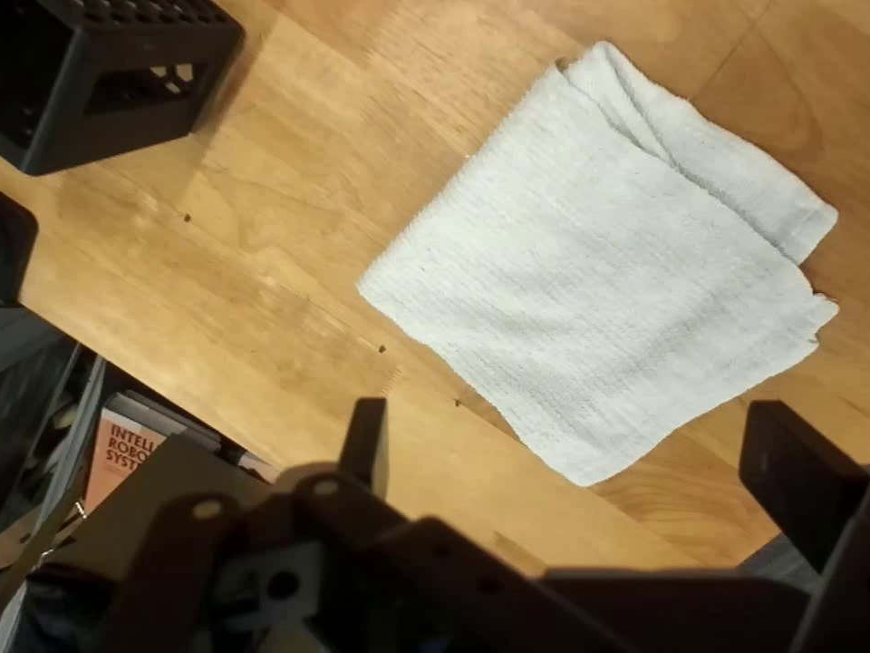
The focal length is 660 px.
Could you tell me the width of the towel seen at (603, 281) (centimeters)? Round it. 22 centimeters
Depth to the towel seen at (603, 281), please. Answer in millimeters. 407 millimeters
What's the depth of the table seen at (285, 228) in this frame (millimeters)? 440 millimeters
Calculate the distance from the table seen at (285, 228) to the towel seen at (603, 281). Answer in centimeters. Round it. 21 centimeters
